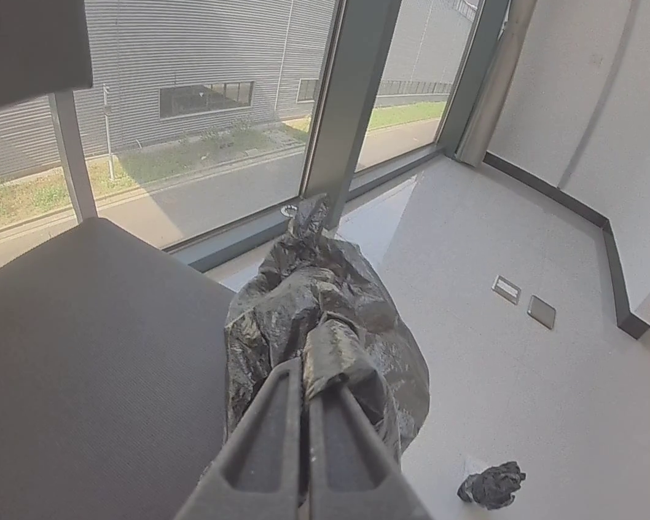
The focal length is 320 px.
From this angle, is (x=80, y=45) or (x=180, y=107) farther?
(x=180, y=107)

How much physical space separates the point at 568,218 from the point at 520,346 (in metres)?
1.50

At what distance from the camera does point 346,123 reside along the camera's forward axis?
94.8 cm

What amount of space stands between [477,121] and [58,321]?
2360mm

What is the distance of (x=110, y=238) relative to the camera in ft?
1.12

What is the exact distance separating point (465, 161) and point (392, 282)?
1533mm

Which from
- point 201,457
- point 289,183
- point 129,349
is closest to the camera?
point 201,457

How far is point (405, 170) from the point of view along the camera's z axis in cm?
179.1

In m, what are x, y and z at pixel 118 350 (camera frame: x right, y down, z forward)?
(-0.181, 0.088, 0.251)

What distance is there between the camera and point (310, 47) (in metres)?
0.80

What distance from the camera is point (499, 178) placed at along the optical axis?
2.14 metres

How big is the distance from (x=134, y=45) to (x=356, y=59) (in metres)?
0.62

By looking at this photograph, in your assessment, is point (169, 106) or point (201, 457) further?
point (169, 106)

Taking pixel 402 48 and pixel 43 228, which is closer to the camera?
pixel 43 228

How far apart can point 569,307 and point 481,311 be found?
504 mm

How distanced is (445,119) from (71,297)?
236.4 centimetres

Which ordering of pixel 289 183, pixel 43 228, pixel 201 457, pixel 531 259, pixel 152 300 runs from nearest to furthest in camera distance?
pixel 201 457 < pixel 152 300 < pixel 43 228 < pixel 289 183 < pixel 531 259

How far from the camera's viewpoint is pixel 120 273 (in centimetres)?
30.9

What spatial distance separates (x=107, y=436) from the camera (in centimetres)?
19.9

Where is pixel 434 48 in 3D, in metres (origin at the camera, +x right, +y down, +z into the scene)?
(0.600, -1.069, 1.382)

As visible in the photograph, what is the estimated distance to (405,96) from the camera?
1.43m

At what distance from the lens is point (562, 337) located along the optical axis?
104.6 centimetres

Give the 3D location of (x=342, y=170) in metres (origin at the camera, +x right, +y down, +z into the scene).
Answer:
(0.061, -0.296, 1.037)
